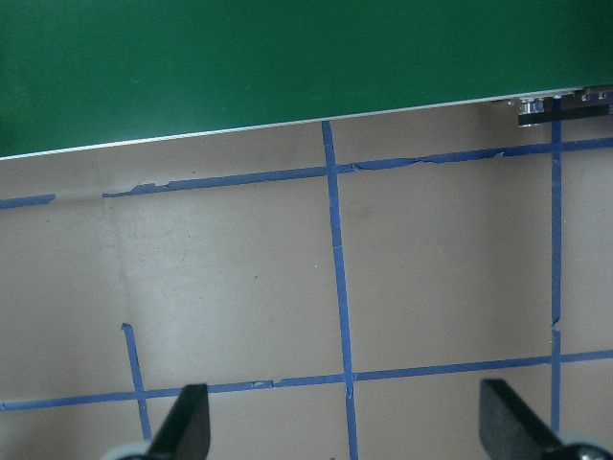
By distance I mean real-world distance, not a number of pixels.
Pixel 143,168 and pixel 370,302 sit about 28.7 cm from each other.
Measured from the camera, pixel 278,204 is 48.1 cm away.
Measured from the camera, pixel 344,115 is 39.3 cm away.
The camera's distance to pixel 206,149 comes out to 47.1 cm.
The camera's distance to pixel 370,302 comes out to 50.0 cm.
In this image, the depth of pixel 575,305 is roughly 49.7 cm.
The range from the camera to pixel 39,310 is 50.5 cm.
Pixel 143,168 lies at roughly 47.5 cm from the camera.
